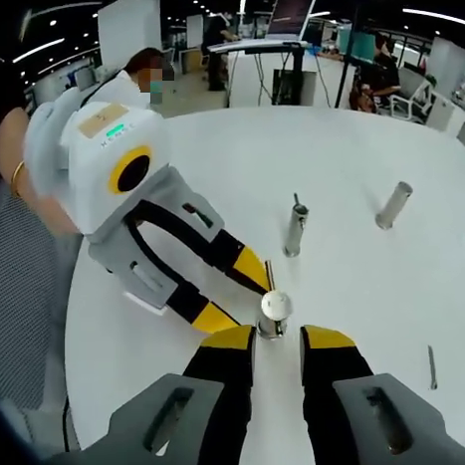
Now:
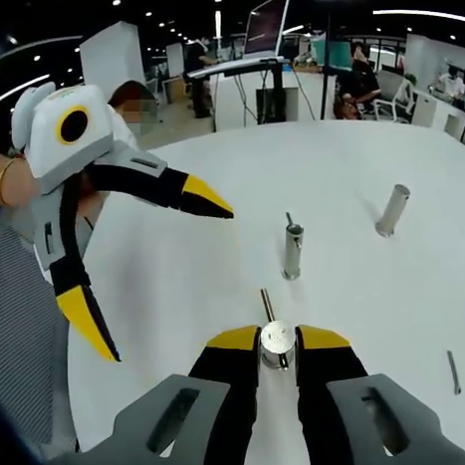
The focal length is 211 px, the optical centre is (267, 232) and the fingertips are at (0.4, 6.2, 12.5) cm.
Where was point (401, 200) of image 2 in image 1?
[402, 197]
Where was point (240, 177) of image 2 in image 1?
[251, 155]
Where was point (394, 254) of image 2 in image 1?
[390, 247]
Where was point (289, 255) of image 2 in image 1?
[292, 233]
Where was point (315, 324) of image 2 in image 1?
[313, 309]
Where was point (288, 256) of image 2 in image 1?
[291, 234]
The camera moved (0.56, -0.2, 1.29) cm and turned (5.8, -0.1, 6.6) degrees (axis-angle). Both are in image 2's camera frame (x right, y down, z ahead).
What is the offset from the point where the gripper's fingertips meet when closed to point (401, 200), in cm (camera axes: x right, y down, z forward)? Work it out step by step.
In image 1: (402, 197)
Lens distortion: too large to triangulate
Depth ≈ 19.2 cm
Right of the camera ≈ 14.3 cm
Down from the camera ≈ -3.4 cm
From the fingertips = (right, down, depth) - fingertips = (14.3, -3.4, 19.2) - (0.4, 6.2, 12.5) = (13.9, -9.6, 6.7) cm
Between the fingers? no
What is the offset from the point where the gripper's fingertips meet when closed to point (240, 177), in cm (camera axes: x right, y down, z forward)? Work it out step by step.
In image 1: (251, 155)
Lens distortion: small
With the camera's turn undone = (251, 155) rotated by (-5.8, 0.1, -6.6) degrees = (245, 181)
Disparity in x = 245 - 240 = 5 px, too small to triangulate
Depth ≈ 31.9 cm
Right of the camera ≈ -4.3 cm
Down from the camera ≈ -8.6 cm
From the fingertips = (right, down, depth) - fingertips = (-4.3, -8.6, 31.9) - (0.4, 6.2, 12.5) = (-4.7, -14.8, 19.4) cm
Between the fingers? no
